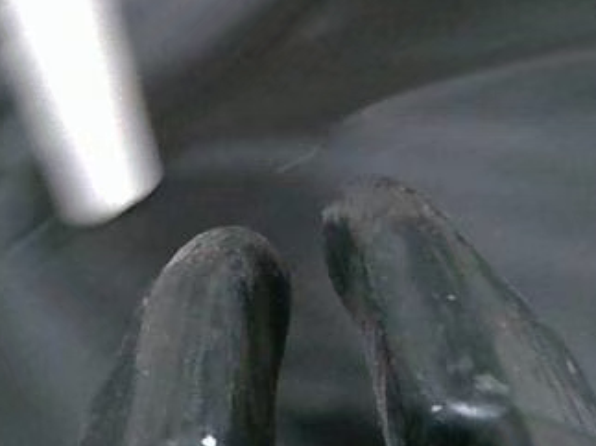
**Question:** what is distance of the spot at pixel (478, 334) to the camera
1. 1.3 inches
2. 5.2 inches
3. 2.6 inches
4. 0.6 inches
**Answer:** 3

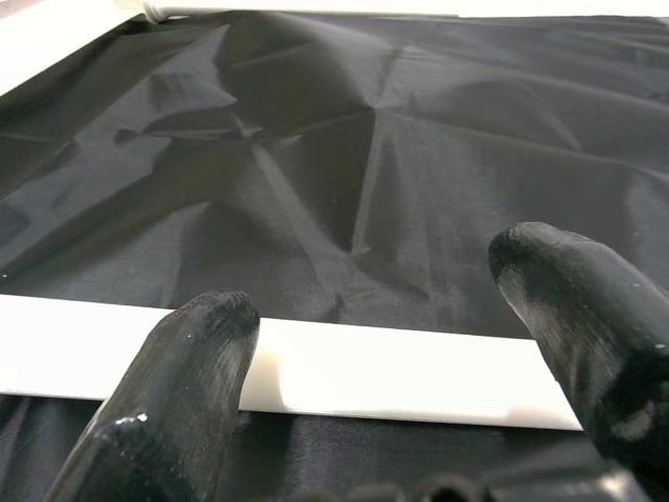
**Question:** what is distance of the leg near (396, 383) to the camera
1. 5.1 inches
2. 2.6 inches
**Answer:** 1

